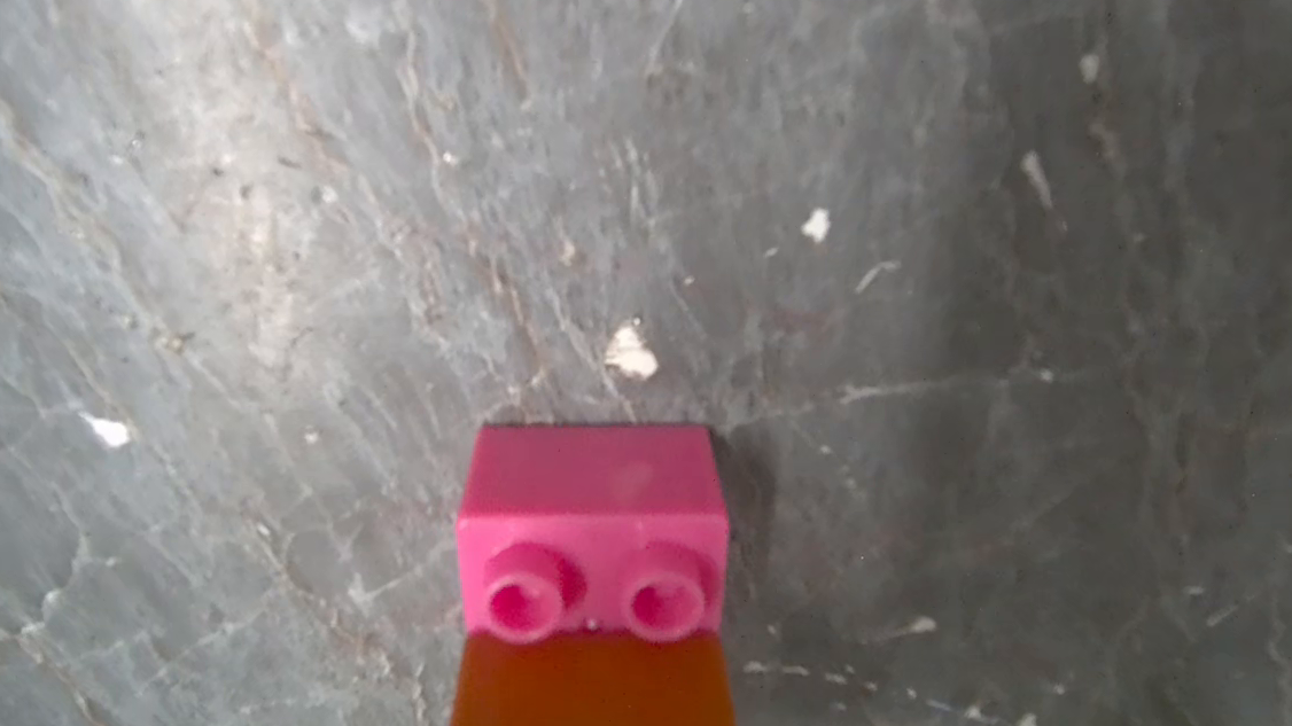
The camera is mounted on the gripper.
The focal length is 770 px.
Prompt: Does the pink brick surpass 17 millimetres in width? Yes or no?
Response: Yes

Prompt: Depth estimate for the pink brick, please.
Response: 88 millimetres

